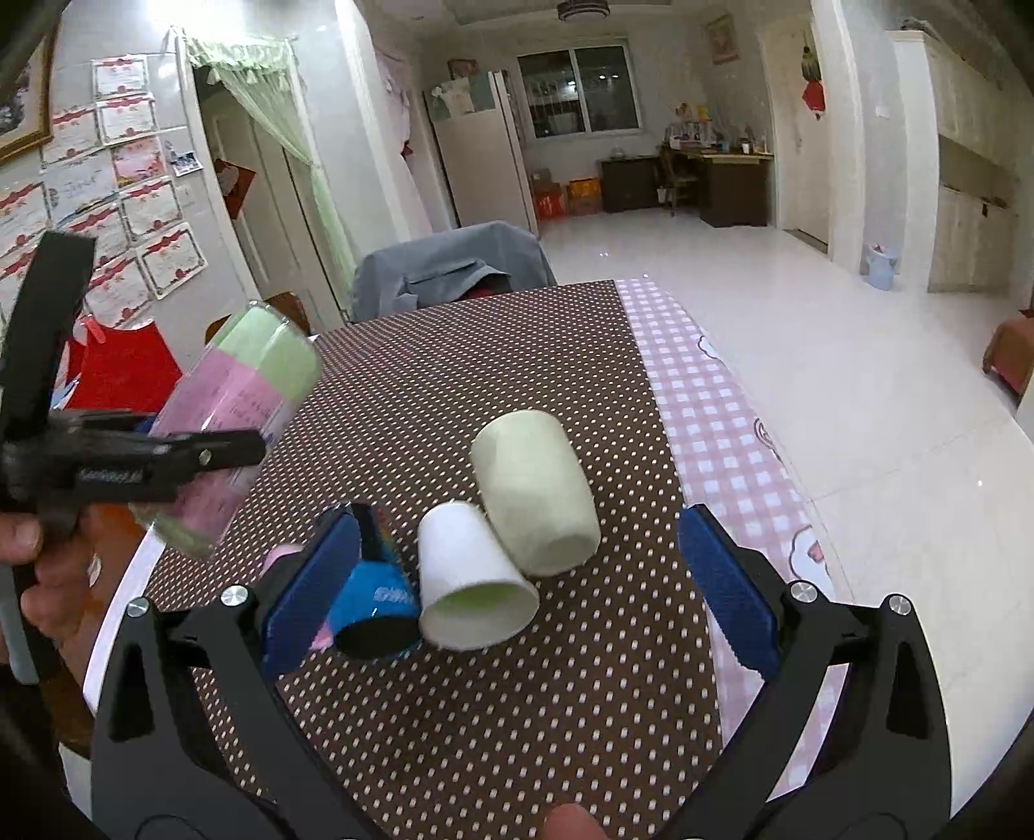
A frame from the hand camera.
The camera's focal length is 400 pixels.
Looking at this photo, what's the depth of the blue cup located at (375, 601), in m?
Somewhere near 0.210 m.
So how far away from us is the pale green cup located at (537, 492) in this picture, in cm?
It's 25.0 cm away.
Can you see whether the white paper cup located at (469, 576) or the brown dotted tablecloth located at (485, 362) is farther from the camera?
Looks like the brown dotted tablecloth.
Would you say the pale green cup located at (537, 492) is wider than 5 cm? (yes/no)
yes
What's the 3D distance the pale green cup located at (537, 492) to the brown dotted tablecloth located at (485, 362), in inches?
approx 11.7 in
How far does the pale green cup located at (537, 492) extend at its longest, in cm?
It's about 12.1 cm long.
